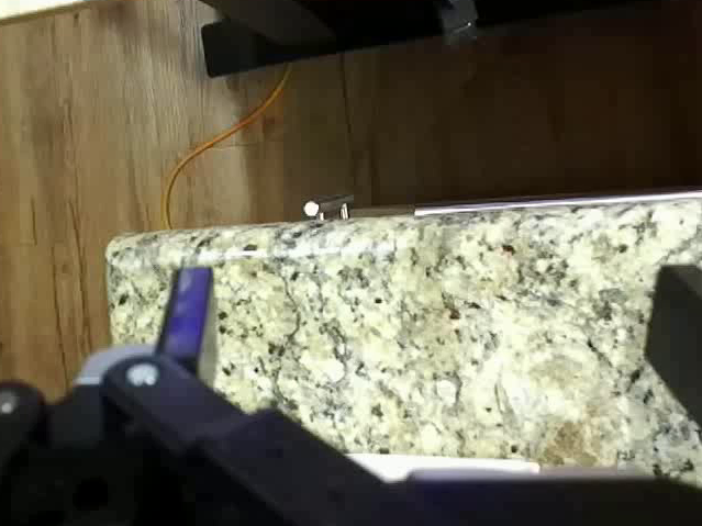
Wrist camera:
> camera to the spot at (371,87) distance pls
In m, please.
1.24 metres.
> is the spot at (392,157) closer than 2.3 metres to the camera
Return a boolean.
True
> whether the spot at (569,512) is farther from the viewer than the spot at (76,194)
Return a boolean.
False
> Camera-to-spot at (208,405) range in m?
0.11 metres.
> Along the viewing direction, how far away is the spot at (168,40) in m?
1.29 metres.
